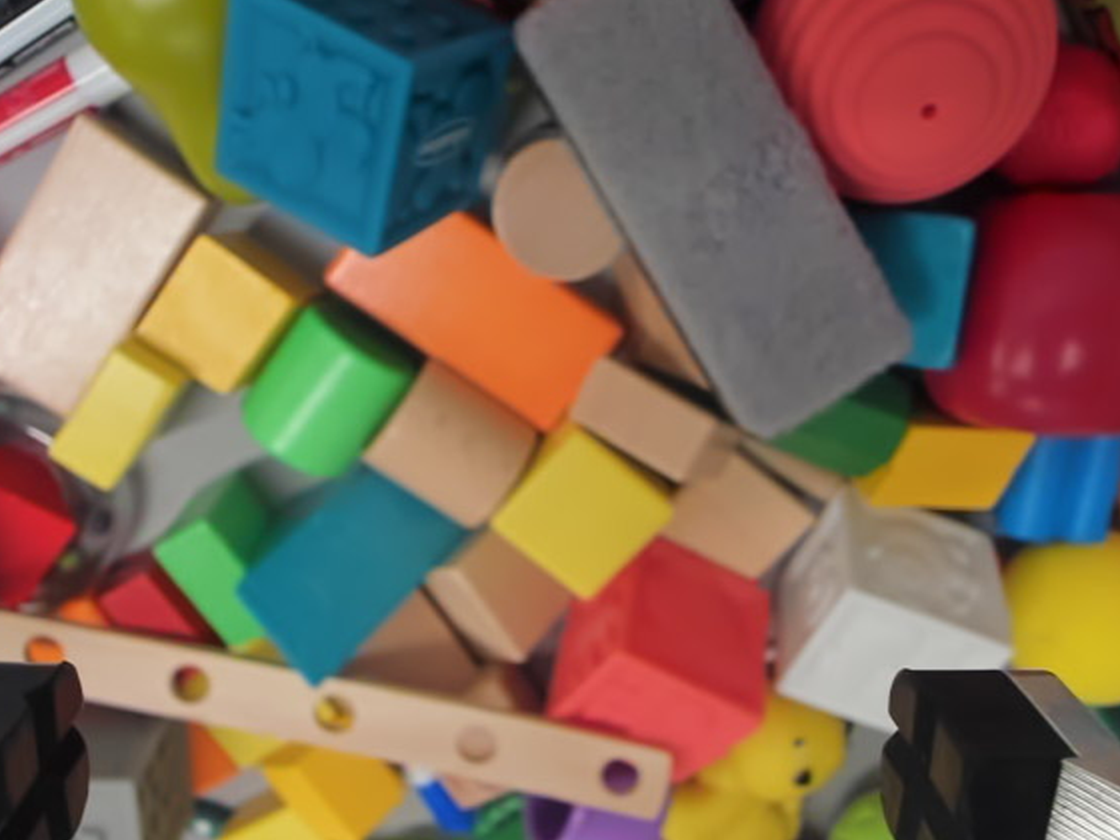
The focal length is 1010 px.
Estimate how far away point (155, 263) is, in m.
0.323
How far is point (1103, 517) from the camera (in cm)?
33.7
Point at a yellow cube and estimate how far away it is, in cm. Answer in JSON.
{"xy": [585, 513], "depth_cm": 33.2}
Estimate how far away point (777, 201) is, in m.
0.267
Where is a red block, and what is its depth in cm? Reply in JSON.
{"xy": [661, 665], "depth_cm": 32.0}
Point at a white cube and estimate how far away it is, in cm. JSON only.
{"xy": [891, 589], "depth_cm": 31.9}
